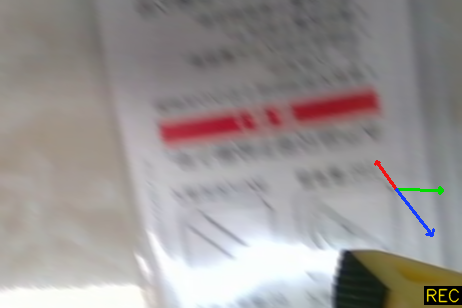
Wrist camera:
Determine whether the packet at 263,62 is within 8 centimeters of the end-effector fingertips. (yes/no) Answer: Yes
